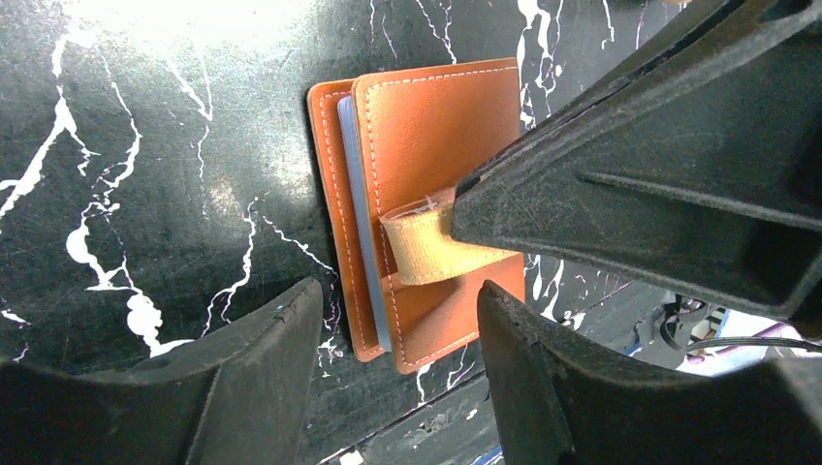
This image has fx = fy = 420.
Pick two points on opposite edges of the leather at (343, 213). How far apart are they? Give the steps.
Actual size ≈ 10.2 cm
Endpoints: (329, 83), (361, 361)
Apparent size = √((361 − 329)² + (361 − 83)²) = 280 px
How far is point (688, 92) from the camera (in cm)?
8.7
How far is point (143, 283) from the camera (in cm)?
11.9
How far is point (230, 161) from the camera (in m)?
0.123
